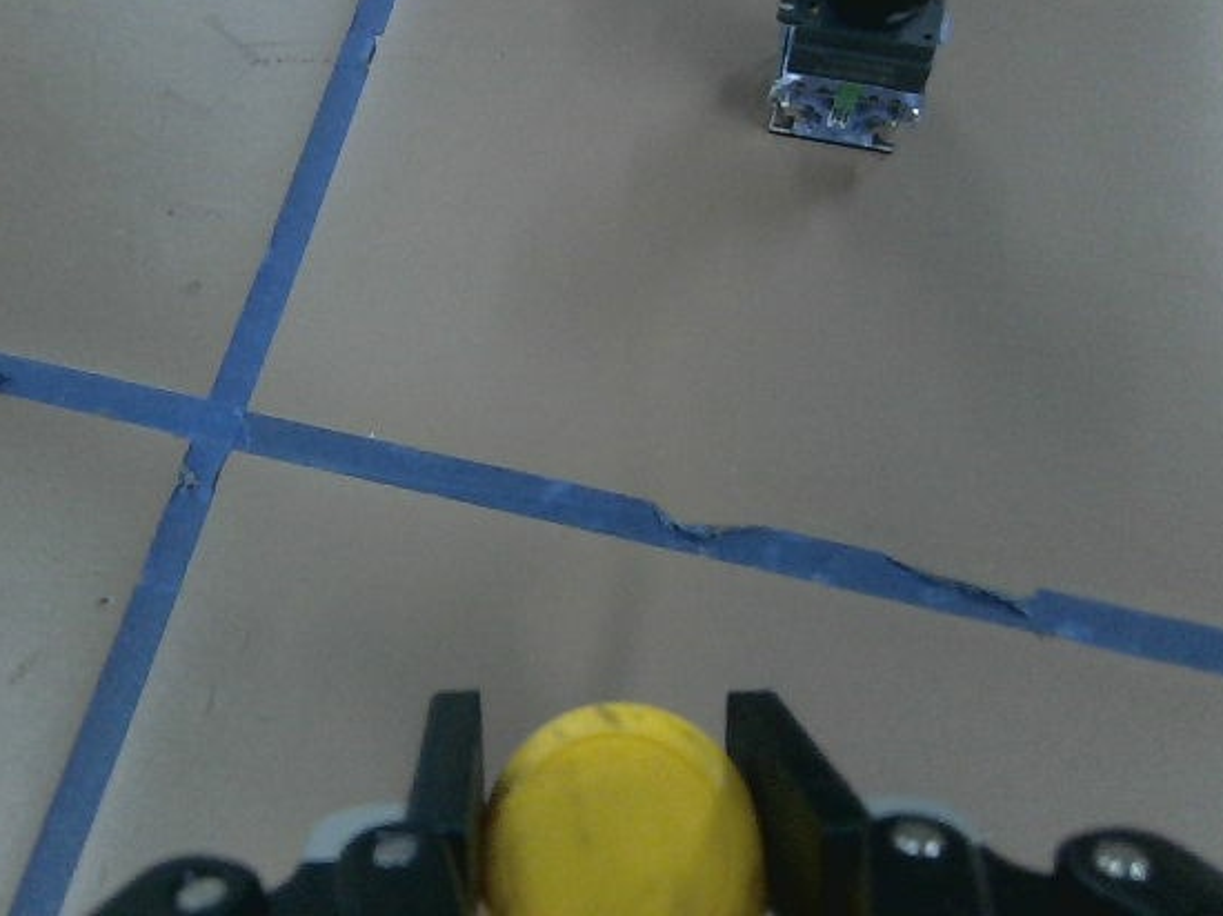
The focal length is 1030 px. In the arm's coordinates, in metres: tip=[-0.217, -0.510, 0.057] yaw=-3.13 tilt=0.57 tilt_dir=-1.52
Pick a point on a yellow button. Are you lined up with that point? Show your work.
Yellow button: at (619, 810)
Spot straight below the gripper: (607, 754)
Offset right in the picture ≈ 0.001 m
Offset up in the picture ≈ -0.009 m
Picture right, in the arm's axes = (cos(yaw), sin(yaw)) = (cos(-3.13), sin(-3.13)) = (-1.000, -0.012)
Picture up, in the arm's axes = (-sin(yaw), cos(yaw)) = (0.012, -1.000)
Move = offset right · picture right + offset up · picture up = 0.001 · (-1.000, -0.012) + (-0.009) · (0.012, -1.000) = (-0.001, 0.009) m
Goal = tip + move = (-0.217, -0.510) + (-0.001, 0.009) = (-0.218, -0.501) m
Length of the move = √((-0.001)² + 0.009²) = 0.009 m
Lined up (within 0.02 m)? 0.009 < 0.02, so yes
